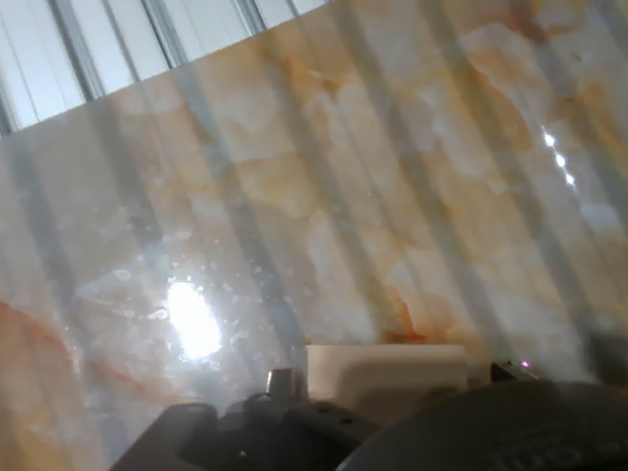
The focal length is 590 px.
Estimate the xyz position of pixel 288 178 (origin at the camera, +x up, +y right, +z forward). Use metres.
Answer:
(0.029, -0.013, 0.296)

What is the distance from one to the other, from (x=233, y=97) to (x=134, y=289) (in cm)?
10.9

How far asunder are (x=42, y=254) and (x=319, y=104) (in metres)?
0.155

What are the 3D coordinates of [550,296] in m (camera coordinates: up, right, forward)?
(-0.030, 0.115, 0.294)

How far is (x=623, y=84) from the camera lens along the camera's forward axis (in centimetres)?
32.0

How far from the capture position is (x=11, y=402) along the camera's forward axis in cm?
26.4

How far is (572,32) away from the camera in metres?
0.324

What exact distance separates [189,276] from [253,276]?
0.101ft

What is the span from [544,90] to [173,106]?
19.3cm

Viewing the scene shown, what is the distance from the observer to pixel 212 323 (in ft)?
0.915

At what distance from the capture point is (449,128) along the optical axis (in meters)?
0.307

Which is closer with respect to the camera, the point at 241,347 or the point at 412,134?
the point at 241,347

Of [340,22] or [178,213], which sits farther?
[340,22]

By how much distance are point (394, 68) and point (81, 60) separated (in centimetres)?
16.1

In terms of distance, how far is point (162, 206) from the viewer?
0.288 metres

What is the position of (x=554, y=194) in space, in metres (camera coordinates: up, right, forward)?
(0.021, 0.121, 0.305)

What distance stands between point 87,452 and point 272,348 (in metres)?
0.095

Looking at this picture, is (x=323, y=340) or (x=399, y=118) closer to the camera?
(x=323, y=340)

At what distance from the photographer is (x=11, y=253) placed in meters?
0.277

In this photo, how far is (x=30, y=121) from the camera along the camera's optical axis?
291 millimetres

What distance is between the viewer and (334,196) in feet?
0.971
